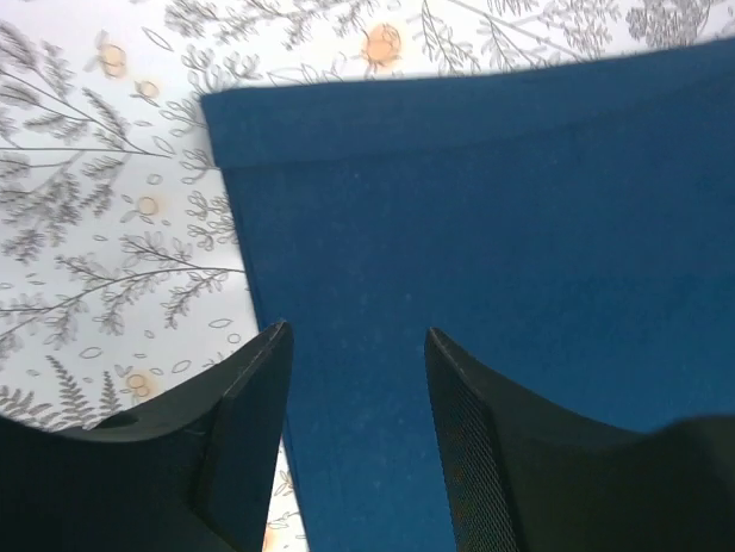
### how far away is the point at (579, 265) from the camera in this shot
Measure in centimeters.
Roughly 29.1 cm

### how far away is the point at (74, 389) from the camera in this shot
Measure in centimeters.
Roughly 23.9 cm

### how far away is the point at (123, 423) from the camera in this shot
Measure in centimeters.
Roughly 7.0 cm

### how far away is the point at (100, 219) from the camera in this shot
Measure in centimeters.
Roughly 22.5 cm

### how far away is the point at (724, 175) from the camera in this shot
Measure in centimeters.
Roughly 30.0 cm

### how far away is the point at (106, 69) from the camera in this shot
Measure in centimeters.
Roughly 21.2 cm

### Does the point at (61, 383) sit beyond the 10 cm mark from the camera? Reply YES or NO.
YES

